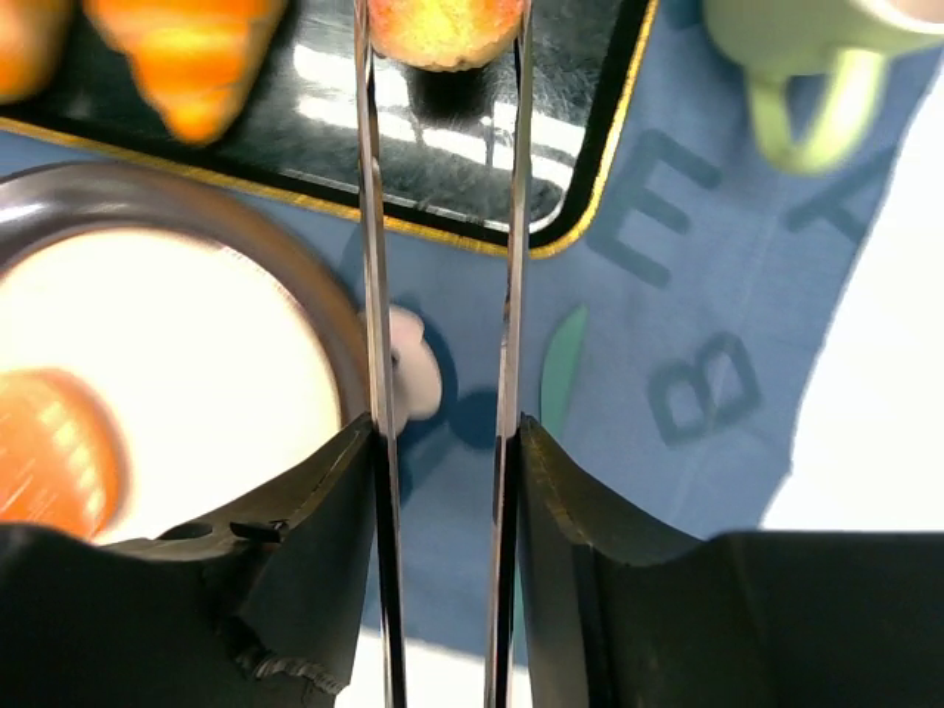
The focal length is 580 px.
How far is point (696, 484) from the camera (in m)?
0.29
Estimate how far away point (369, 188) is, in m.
0.25
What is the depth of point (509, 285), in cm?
26.0
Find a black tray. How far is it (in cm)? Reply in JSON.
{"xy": [447, 124], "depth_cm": 24.5}
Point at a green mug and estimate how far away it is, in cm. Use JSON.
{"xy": [847, 40], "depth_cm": 16.6}
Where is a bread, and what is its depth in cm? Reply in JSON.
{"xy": [434, 36], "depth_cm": 17.2}
